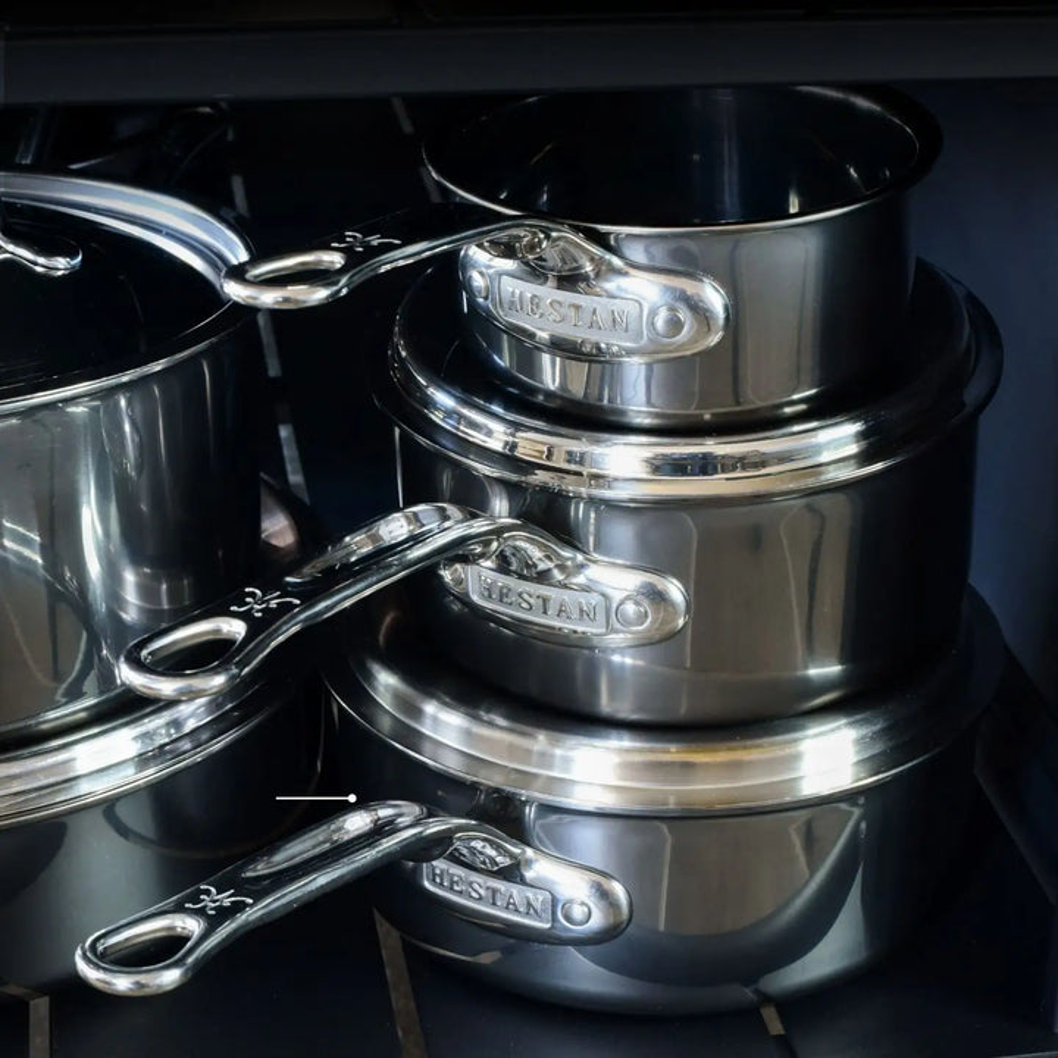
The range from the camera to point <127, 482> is 847 mm.
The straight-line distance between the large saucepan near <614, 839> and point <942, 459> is 166 mm.
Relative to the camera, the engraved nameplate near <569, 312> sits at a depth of 802 mm.
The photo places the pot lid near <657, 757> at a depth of 856 mm.
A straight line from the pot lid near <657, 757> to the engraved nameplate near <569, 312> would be 156 mm long.
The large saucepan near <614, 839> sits 854 mm from the camera.
